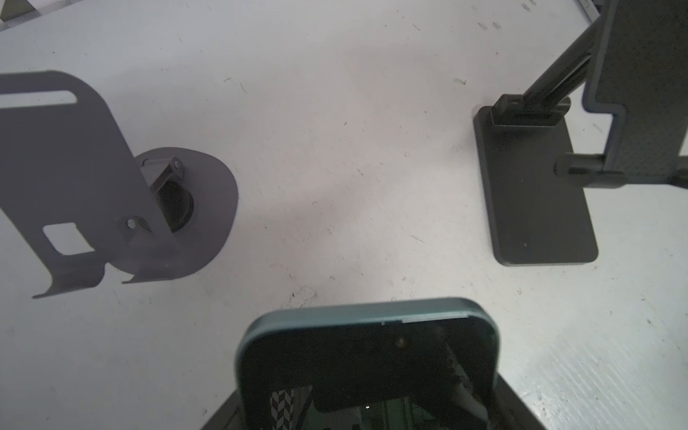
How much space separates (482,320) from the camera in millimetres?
83

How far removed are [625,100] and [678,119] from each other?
28 millimetres

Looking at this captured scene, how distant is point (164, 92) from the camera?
0.713ft

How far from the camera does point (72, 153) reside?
11.3 cm

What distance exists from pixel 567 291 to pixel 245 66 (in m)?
0.283

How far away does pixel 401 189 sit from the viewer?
0.202 meters

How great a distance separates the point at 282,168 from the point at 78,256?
4.57 inches

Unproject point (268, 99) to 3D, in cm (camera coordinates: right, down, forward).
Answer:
(-5.7, -8.3, 21.9)

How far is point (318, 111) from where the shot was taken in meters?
0.218

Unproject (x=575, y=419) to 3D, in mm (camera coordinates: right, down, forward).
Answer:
(142, 117, 164)

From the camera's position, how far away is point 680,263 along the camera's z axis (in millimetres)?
196

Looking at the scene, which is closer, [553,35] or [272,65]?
[272,65]

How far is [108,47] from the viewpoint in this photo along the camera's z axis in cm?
22.5

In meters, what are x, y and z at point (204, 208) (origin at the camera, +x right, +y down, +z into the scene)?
(-0.092, -0.004, 0.190)

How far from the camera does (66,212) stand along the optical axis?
0.124 m

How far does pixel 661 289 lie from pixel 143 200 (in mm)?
326

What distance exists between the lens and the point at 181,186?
185 millimetres

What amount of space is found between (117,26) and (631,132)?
0.343 meters

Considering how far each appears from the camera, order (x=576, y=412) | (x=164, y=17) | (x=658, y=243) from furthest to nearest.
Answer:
(x=164, y=17), (x=658, y=243), (x=576, y=412)

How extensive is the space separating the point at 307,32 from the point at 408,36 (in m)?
0.087

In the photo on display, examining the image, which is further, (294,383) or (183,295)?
(183,295)

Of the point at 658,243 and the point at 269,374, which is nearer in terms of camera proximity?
the point at 269,374

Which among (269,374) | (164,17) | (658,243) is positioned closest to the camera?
(269,374)
